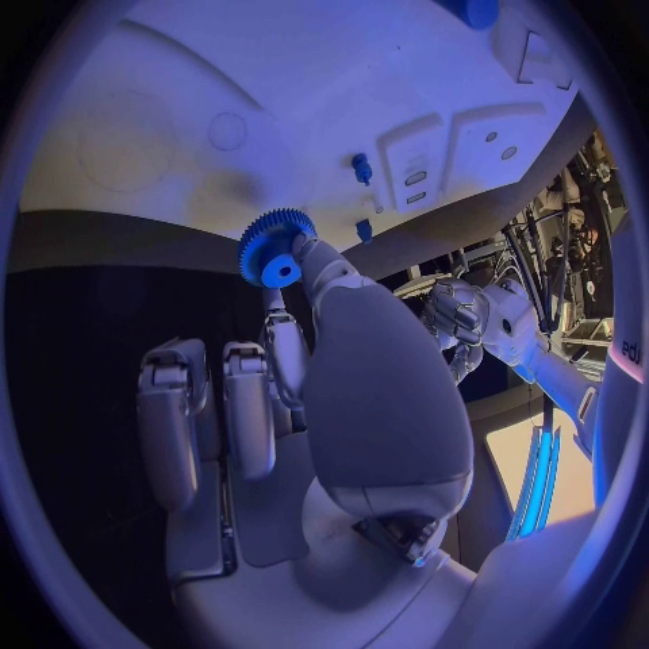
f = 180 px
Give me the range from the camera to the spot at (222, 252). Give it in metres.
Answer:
Maybe 0.200 metres.
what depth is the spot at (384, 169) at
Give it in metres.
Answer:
0.137 metres.
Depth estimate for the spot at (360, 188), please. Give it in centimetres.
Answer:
Estimated at 15.9 centimetres.
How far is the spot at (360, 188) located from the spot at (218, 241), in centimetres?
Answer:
~15.7 centimetres
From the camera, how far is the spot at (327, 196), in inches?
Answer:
6.4 inches, roughly.
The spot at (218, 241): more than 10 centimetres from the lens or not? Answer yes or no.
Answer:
Yes
